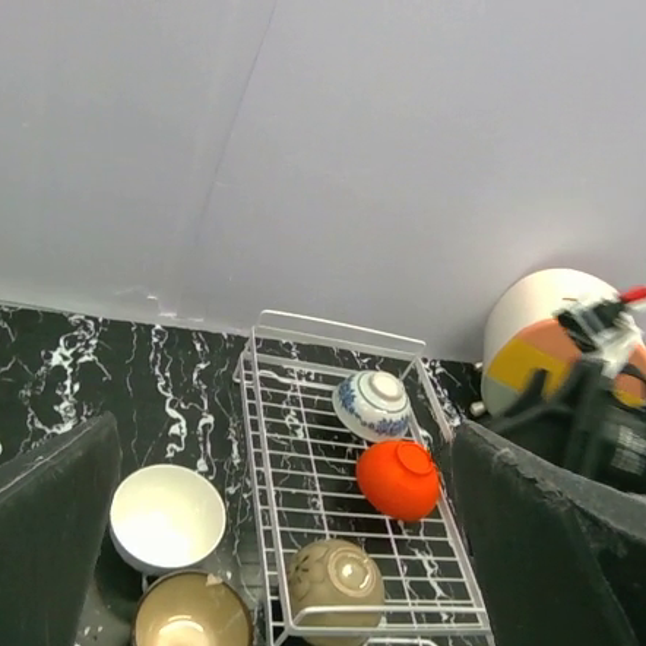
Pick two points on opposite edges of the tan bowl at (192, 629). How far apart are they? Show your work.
Actual size ≈ 11.0 cm
Edge pixels: (133, 633), (253, 633)
Size in pixels = 253 − 133 = 120 px
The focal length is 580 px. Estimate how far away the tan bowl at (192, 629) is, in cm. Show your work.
Depth = focal length × actual size / size in pixels = 580 × 11.0 / 120 = 53.2 cm
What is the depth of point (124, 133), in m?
0.692
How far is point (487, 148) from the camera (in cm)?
78.8
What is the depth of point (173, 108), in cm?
68.2
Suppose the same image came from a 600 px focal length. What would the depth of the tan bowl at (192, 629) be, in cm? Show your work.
Depth = focal length × actual size / size in pixels = 600 × 11.0 / 120 = 55.0 cm
